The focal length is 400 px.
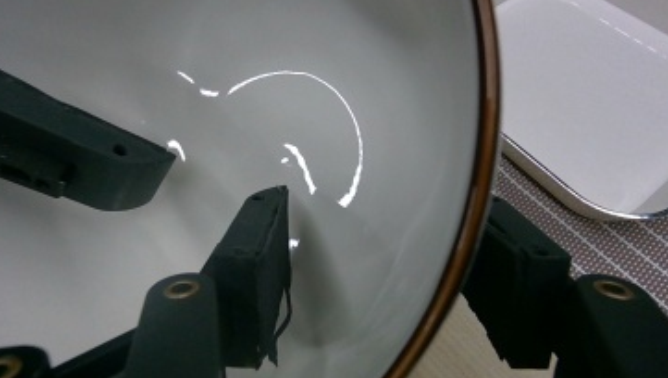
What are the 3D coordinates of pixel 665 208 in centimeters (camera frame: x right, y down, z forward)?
(13.6, 0.8, 16.3)

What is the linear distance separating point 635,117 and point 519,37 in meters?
0.077

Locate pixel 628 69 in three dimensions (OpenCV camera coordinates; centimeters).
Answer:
(16.3, -6.6, 22.1)

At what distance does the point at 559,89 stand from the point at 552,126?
0.089 ft

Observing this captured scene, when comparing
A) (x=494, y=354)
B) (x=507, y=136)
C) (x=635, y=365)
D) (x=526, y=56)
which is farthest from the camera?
(x=526, y=56)

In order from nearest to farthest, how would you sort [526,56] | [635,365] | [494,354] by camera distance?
[635,365] < [494,354] < [526,56]

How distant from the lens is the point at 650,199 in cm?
17.8

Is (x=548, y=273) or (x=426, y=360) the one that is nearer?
(x=548, y=273)

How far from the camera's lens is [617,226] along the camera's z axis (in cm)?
17.8

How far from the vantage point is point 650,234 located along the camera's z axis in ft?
0.575

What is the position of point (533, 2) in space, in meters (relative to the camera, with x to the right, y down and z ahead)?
(0.126, -0.117, 0.252)

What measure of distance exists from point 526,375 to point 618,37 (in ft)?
0.663

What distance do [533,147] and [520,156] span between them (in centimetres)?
2.1

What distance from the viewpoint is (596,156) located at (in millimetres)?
195

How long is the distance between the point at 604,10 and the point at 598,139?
103 millimetres

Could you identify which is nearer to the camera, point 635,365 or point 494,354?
point 635,365

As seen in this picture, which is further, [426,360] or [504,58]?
[504,58]

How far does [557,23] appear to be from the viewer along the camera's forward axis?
0.793 feet

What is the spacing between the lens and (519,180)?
19.1 centimetres

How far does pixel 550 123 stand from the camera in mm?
206

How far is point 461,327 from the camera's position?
0.528 feet

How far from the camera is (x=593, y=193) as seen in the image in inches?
7.27

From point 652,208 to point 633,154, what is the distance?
1.42 inches
